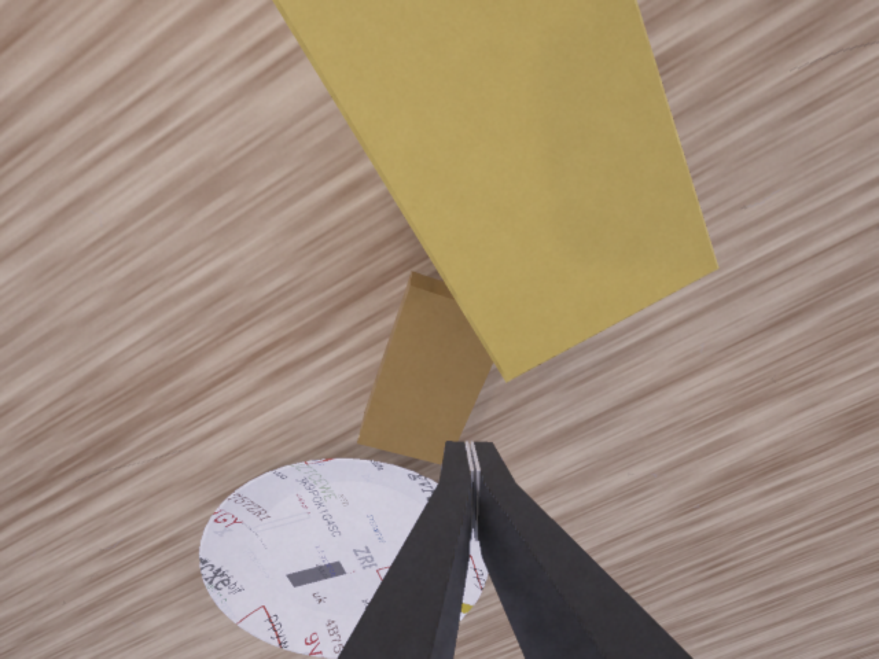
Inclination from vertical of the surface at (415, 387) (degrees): 90 deg
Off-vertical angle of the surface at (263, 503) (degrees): 68 deg
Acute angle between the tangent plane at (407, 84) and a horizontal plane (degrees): 0 deg
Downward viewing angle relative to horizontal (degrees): 68 deg
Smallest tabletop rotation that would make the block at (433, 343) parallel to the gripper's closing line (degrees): 71 deg
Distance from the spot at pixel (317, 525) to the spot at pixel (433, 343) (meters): 0.14 meters
